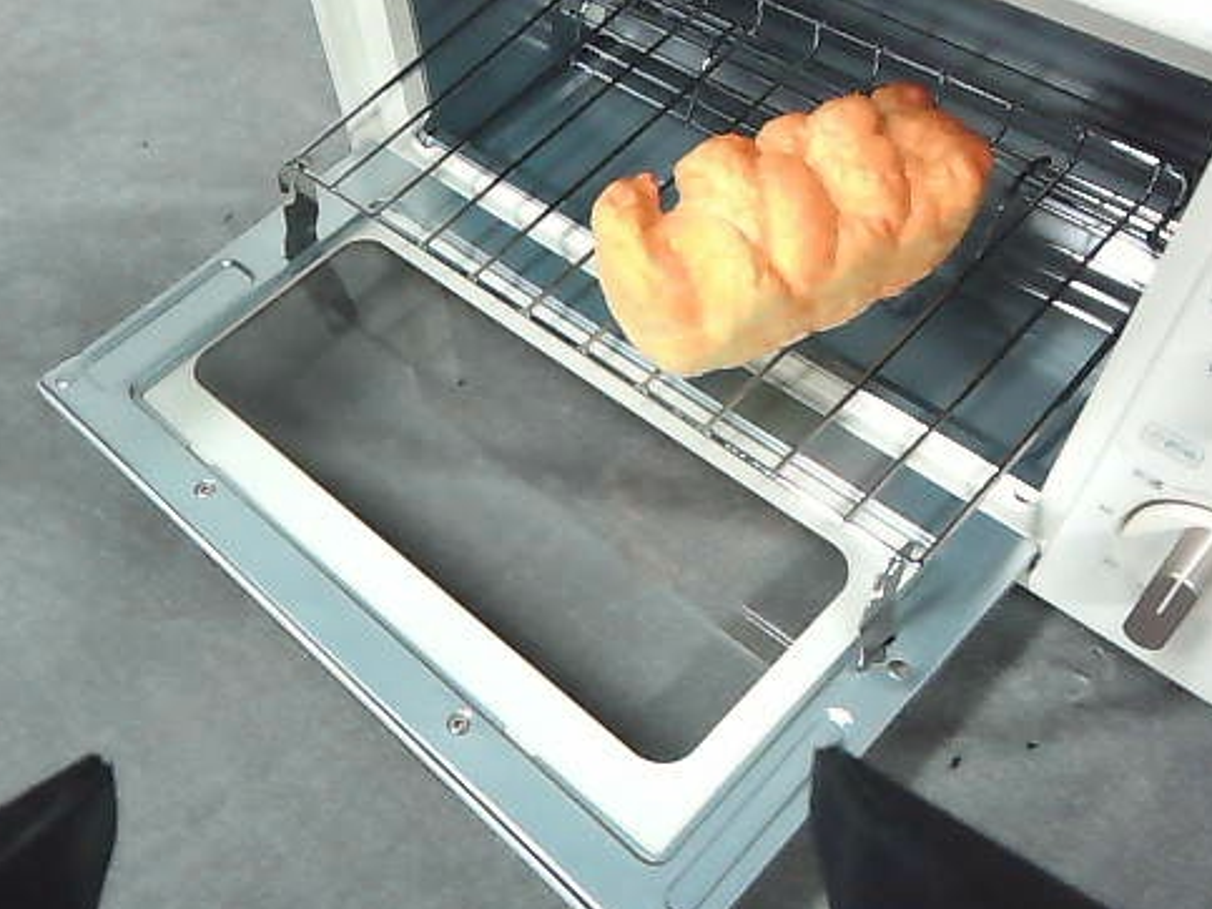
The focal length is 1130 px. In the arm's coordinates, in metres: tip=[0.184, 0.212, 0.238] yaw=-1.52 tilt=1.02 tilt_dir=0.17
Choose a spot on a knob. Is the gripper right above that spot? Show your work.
Knob: pixel (1173, 588)
Going straight down, the gripper lands: below the picture
Gap right in the picture ≈ 0.142 m
Gap up in the picture ≈ 0.094 m
Picture right, in the arm's axes = (cos(yaw), sin(yaw)) = (cos(-1.52), sin(-1.52)) = (0.051, -0.999)
Picture up, in the arm's axes = (-sin(yaw), cos(yaw)) = (0.999, 0.051)
Move = gap right * picture right + gap up * picture up = 0.142 * (0.051, -0.999) + 0.094 * (0.999, 0.051) = (0.101, -0.137) m
Goal = tip + move = (0.184, 0.212) + (0.101, -0.137) = (0.285, 0.075) m
Distance to move = sqrt(0.101^2 + (-0.137)^2) = 0.170 m
Lined up (within 0.02 m)? 0.170 >= 0.02, so no
